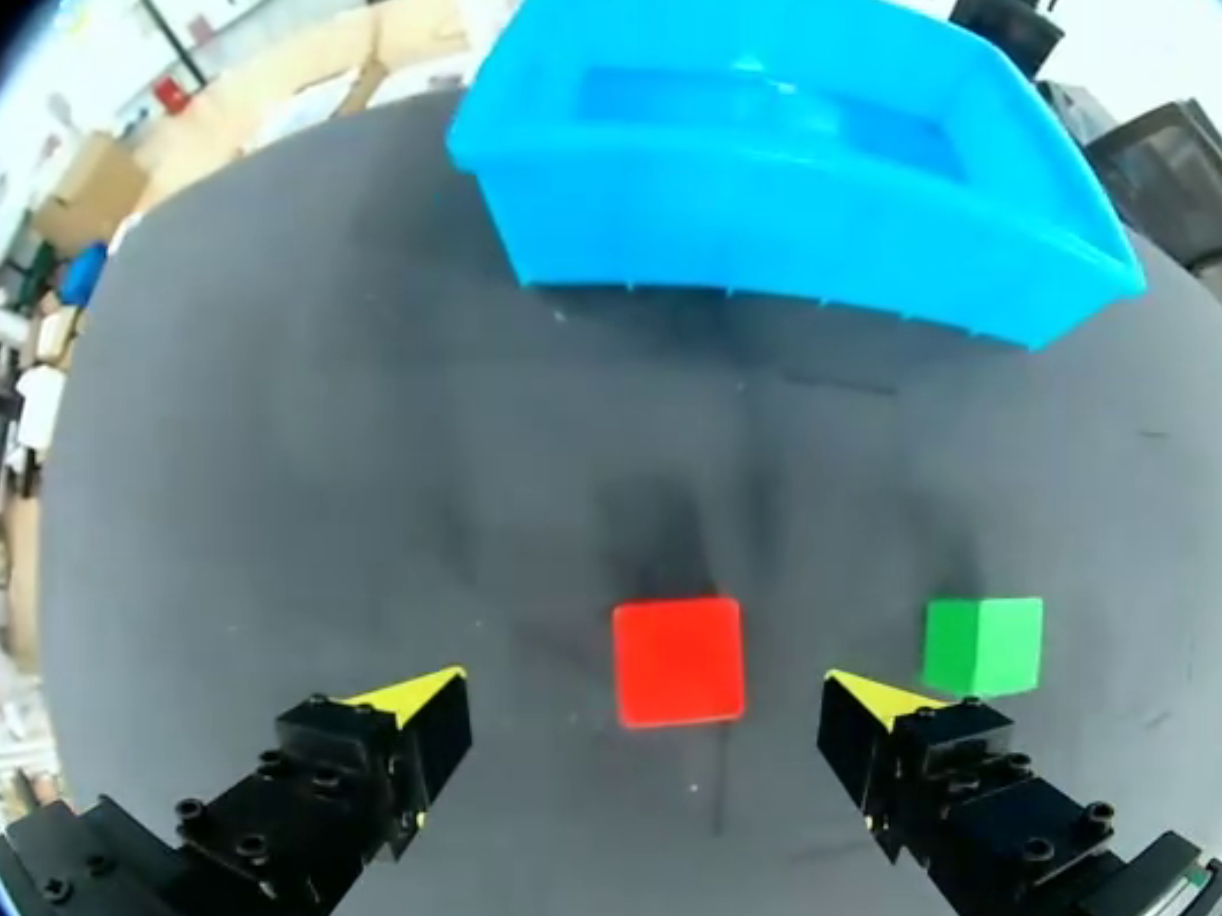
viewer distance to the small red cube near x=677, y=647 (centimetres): 11
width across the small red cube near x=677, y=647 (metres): 0.03
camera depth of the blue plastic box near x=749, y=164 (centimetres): 9
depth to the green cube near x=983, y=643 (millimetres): 111
